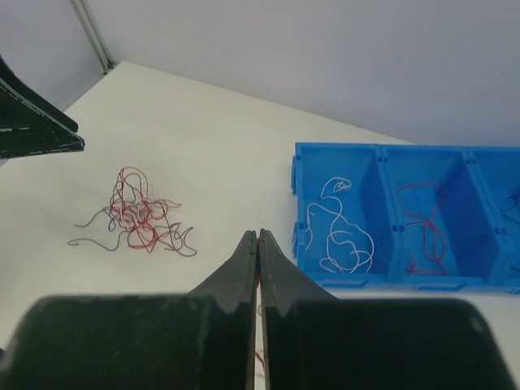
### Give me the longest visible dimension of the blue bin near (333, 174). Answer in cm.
24 cm

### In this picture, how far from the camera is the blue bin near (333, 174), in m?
0.62 m

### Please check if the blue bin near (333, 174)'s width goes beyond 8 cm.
Yes

